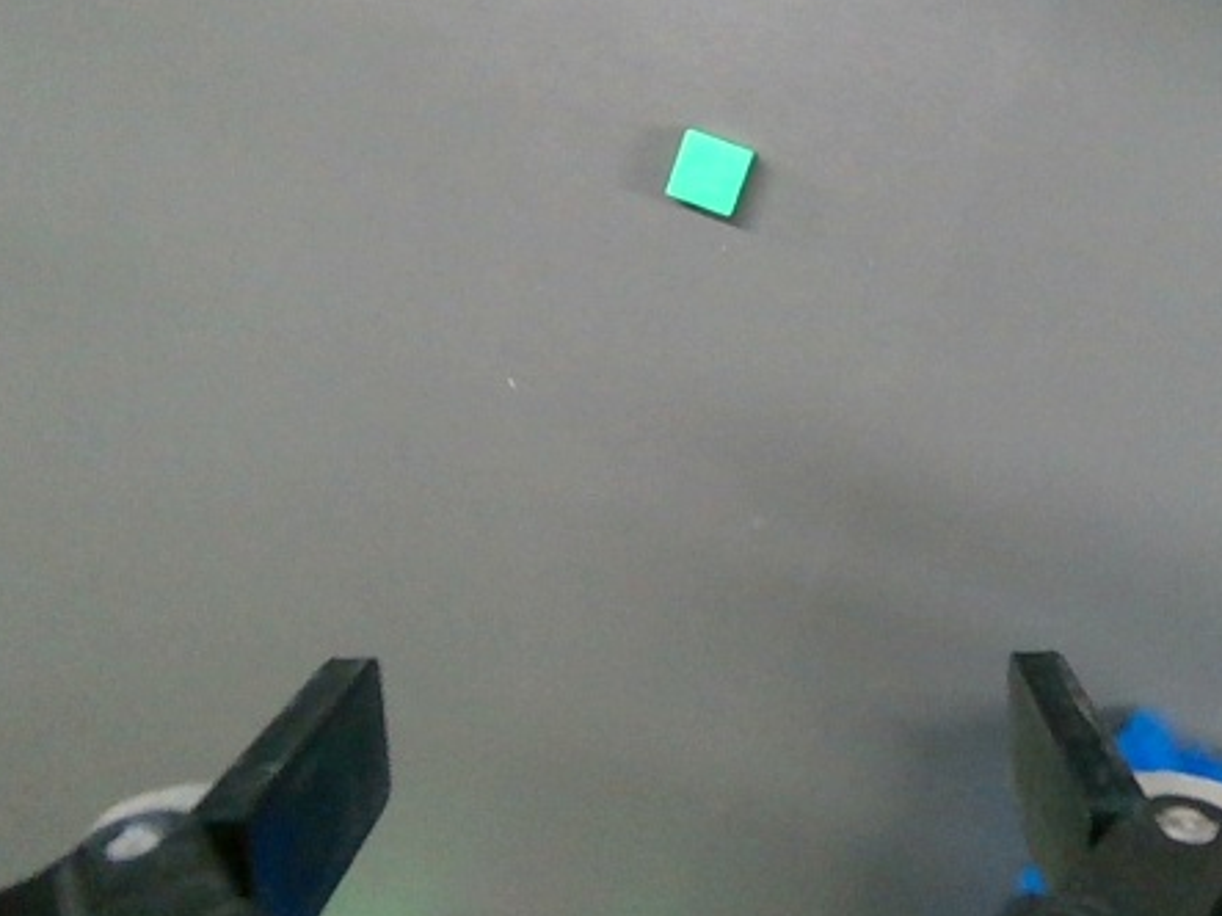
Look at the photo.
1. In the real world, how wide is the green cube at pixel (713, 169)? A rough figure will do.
4 cm
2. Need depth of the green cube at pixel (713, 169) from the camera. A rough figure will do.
55 cm
